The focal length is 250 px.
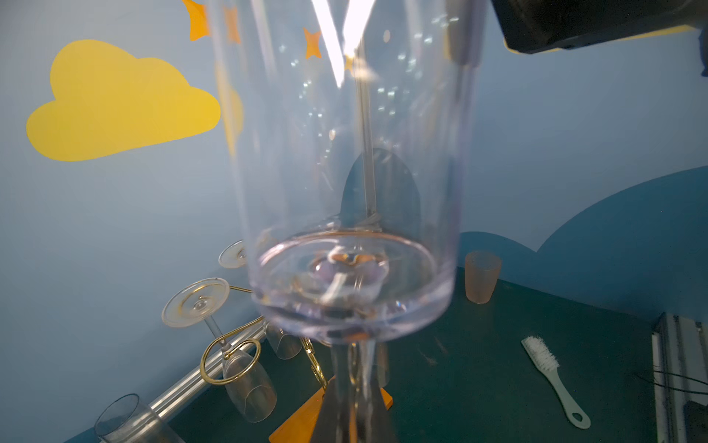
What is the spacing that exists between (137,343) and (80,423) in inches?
5.46

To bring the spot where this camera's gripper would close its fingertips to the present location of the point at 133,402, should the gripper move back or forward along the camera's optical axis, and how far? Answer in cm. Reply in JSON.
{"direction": "forward", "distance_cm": 21.1}

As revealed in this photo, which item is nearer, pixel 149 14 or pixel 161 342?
pixel 149 14

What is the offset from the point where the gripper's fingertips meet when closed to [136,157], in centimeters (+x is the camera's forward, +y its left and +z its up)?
(29.1, 33.0, 17.3)

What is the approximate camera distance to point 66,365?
38.7 cm

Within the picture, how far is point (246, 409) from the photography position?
1.145 ft

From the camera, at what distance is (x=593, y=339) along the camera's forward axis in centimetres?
52.2

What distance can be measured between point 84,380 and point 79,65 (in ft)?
1.463

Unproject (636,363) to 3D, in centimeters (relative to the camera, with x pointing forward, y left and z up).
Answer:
(47.2, -55.0, -21.6)

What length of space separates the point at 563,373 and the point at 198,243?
2.442ft

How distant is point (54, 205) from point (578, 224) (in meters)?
0.946

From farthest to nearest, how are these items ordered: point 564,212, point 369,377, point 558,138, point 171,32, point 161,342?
point 564,212, point 558,138, point 161,342, point 171,32, point 369,377

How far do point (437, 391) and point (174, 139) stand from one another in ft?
2.089

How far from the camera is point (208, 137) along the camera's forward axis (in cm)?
44.9

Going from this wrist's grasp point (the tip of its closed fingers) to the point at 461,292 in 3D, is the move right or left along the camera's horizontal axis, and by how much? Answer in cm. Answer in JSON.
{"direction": "right", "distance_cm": 30.6}

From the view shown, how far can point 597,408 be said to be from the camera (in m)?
0.424

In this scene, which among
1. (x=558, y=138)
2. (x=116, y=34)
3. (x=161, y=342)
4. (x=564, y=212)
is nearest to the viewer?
(x=116, y=34)

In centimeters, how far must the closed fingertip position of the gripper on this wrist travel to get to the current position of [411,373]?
48.9

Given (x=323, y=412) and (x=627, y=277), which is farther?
(x=627, y=277)

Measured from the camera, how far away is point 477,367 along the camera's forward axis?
1.675ft

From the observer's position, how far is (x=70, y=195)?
344 mm

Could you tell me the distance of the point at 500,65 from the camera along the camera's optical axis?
20.91 inches

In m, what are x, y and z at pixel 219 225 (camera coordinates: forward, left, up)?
(0.506, 0.264, 0.030)

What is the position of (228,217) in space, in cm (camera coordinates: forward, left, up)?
(51.5, 25.0, 4.6)

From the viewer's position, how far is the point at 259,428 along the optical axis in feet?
1.567

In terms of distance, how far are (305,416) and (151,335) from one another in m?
0.324

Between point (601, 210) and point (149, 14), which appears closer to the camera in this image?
point (149, 14)
